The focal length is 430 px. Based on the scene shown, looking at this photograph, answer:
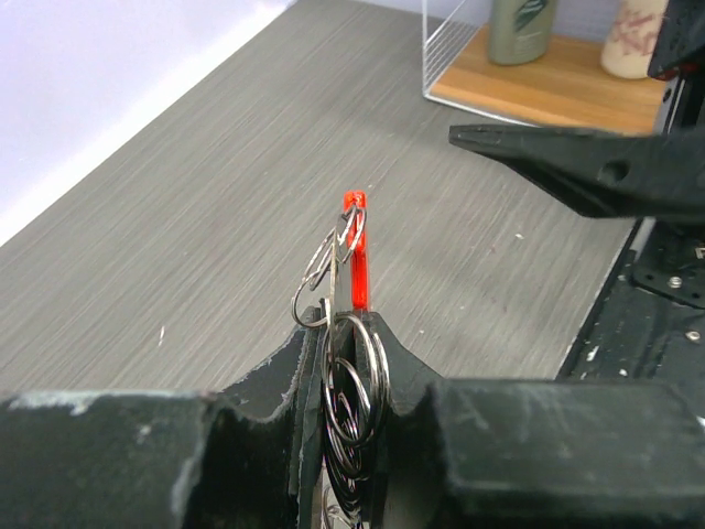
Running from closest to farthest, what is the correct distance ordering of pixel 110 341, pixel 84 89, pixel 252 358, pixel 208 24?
pixel 252 358 < pixel 110 341 < pixel 84 89 < pixel 208 24

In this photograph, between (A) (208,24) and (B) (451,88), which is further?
(A) (208,24)

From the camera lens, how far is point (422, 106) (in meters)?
0.621

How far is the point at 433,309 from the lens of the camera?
451 mm

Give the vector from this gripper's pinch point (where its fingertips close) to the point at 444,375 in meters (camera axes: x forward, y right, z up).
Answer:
(0.263, 0.090, -0.085)

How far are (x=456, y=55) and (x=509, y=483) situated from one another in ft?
2.345

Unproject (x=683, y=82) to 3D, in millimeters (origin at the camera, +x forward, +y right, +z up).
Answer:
(177, 136, 76)

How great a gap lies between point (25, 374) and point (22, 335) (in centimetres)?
5.7

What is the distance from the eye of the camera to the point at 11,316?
54.2 centimetres

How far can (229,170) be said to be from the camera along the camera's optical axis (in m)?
0.616

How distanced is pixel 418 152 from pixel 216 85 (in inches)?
15.47

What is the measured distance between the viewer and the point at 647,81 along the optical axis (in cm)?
55.6

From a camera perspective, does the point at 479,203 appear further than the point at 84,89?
No

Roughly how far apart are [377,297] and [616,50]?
45.9 cm

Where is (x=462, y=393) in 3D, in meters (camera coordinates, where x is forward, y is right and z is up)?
(0.036, 0.009, -0.011)

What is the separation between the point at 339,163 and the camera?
1.922 ft

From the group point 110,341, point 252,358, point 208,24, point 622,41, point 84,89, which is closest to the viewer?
point 252,358

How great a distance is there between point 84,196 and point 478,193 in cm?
56.6

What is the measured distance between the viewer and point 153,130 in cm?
69.7

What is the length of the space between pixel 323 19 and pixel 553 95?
0.452 m

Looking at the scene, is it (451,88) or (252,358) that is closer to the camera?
(252,358)

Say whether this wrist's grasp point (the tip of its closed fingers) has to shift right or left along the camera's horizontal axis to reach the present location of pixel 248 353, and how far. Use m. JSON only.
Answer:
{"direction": "left", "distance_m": 0.109}

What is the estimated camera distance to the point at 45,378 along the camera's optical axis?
1.595 ft

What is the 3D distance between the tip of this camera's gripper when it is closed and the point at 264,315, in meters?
0.347

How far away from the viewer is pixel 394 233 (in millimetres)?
510

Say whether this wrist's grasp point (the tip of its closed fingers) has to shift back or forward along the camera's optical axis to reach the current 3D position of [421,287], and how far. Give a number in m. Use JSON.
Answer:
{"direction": "forward", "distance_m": 0.318}

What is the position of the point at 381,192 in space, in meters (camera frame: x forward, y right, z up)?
(0.548, 0.035, 0.094)
